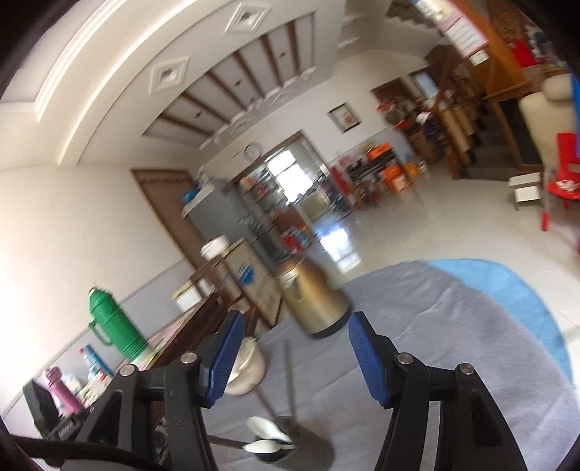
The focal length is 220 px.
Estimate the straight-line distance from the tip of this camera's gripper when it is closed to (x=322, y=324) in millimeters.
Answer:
425

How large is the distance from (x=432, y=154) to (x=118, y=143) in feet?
17.025

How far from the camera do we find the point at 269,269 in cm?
286.8

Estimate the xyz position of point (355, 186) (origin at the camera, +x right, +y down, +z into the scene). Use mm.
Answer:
(1189, -1339, 4017)

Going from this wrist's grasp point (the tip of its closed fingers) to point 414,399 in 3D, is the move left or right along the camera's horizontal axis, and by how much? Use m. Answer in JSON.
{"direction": "right", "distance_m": 0.038}

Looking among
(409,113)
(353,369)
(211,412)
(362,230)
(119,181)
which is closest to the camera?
(353,369)

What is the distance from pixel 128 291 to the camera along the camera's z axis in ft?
4.891

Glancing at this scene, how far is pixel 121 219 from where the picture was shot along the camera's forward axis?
5.766 feet

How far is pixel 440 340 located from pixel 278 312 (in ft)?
7.107

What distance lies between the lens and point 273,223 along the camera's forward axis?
437.5cm

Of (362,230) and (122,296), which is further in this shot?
(362,230)

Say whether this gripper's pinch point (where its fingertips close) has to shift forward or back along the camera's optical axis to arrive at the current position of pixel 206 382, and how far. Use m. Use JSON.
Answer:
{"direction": "back", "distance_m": 0.063}

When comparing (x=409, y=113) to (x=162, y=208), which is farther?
(x=409, y=113)

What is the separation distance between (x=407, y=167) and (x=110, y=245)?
467.8cm

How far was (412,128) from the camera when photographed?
370.7 centimetres

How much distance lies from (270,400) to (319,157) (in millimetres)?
4445

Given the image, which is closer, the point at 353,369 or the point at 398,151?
the point at 353,369

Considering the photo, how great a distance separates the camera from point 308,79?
10.644 feet

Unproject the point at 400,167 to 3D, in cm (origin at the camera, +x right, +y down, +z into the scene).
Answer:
(193.7, -160.1, 346.5)

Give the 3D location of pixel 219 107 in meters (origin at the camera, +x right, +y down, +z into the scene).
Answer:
(-1.128, -2.274, 2.716)

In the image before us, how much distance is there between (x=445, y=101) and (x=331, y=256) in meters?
2.712

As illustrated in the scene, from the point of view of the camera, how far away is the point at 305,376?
0.453 metres

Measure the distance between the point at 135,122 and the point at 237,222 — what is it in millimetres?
1862

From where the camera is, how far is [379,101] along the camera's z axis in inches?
143.17

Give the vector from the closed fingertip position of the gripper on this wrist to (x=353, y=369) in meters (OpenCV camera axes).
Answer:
(0.118, 0.188, 0.262)

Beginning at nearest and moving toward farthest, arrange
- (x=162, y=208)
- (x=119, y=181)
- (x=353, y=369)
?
(x=353, y=369) → (x=119, y=181) → (x=162, y=208)

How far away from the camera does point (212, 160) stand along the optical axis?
429.3 centimetres
